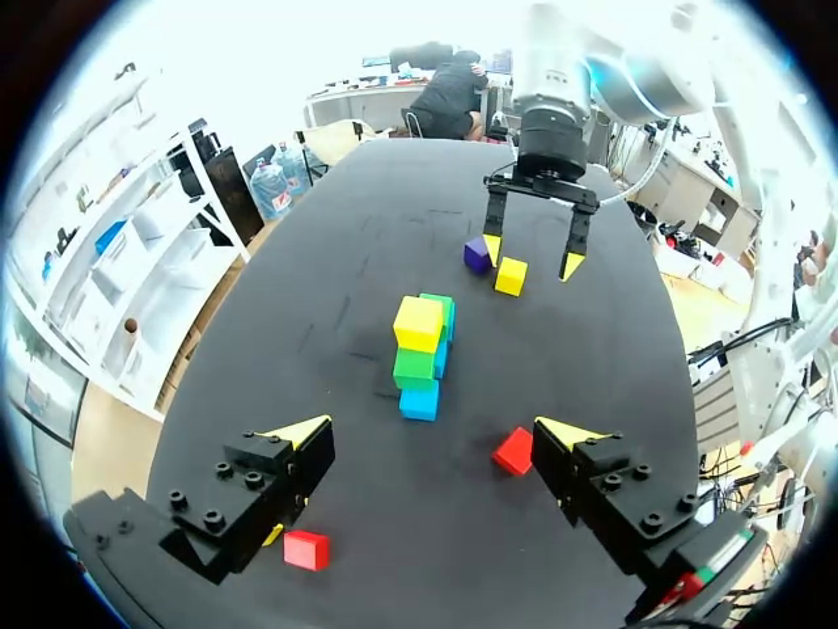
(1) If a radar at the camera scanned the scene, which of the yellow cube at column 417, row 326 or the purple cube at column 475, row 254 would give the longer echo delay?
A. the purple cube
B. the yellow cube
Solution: A
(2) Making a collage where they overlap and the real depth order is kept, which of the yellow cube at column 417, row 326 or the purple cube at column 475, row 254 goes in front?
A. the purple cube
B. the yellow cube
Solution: B
